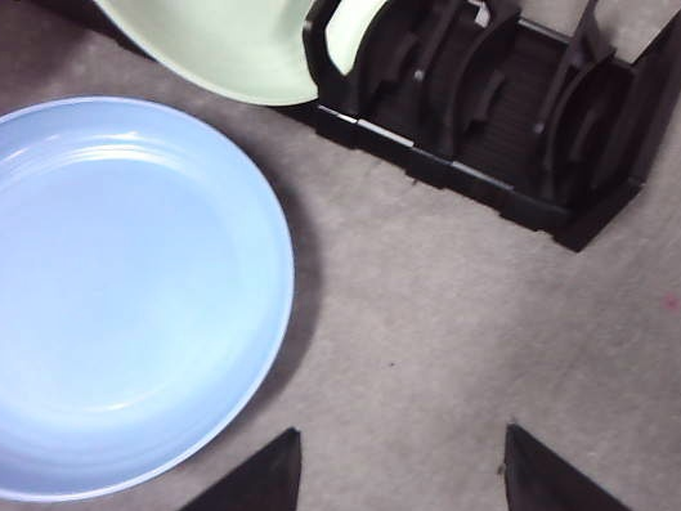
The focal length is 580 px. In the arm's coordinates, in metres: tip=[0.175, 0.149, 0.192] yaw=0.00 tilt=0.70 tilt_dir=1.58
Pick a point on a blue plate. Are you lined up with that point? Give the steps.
Blue plate: at (138, 269)
Going straight down, the gripper lands at: (402, 478)
Error right in the image ≈ -0.137 m
Error up in the image ≈ 0.102 m
Image right, in the arm's axes = (cos(yaw), sin(yaw)) = (cos(0.00), sin(0.00)) = (1.000, 0.000)
Image up, in the arm's axes = (-sin(yaw), cos(yaw)) = (0.000, 1.000)
Move = error right * image right + error up * image up = -0.137 * (1.000, 0.000) + 0.102 * (0.000, 1.000) = (-0.137, 0.102) m
Target = tip + move = (0.175, 0.149) + (-0.137, 0.102) = (0.038, 0.251) m
Distance to move = sqrt((-0.137)^2 + 0.102^2) = 0.171 m
Lined up (within 0.02 m)? 0.171 >= 0.02, so no
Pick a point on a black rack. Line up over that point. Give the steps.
Black rack: at (507, 112)
Going straight down, the gripper lands at: (402, 478)
Error right in the image ≈ 0.060 m
Error up in the image ≈ 0.203 m
Image right, in the arm's axes = (cos(yaw), sin(yaw)) = (cos(0.00), sin(0.00)) = (1.000, 0.000)
Image up, in the arm's axes = (-sin(yaw), cos(yaw)) = (0.000, 1.000)
Move = error right * image right + error up * image up = 0.060 * (1.000, 0.000) + 0.203 * (0.000, 1.000) = (0.060, 0.203) m
Target = tip + move = (0.175, 0.149) + (0.060, 0.203) = (0.235, 0.352) m
Distance to move = sqrt(0.060^2 + 0.203^2) = 0.212 m
Lined up to begin with (within 0.02 m)? 0.212 >= 0.02, so no
